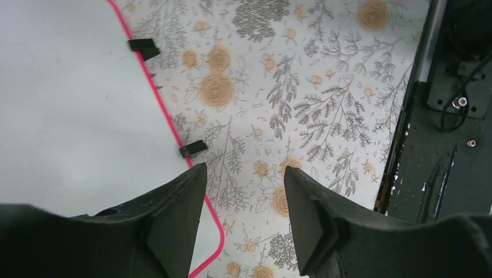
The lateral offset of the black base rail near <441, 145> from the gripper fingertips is 245 mm to the right.
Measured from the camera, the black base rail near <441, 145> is 309 mm away.
